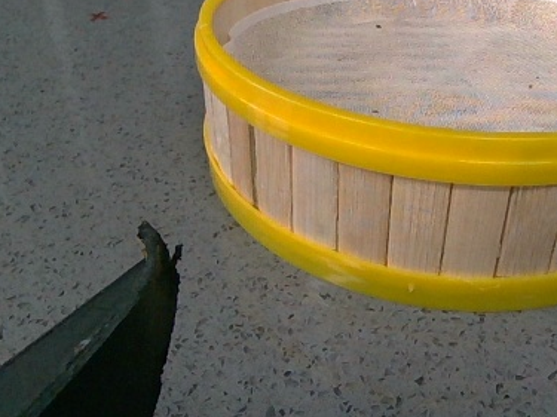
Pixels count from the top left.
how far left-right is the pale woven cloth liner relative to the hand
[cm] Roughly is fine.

4 centimetres right

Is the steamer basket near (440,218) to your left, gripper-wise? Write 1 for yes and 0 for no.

0

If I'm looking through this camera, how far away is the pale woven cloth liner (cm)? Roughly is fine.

31 centimetres

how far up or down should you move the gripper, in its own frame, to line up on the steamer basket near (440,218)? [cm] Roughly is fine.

4 centimetres down

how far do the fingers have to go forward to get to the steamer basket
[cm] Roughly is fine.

7 centimetres

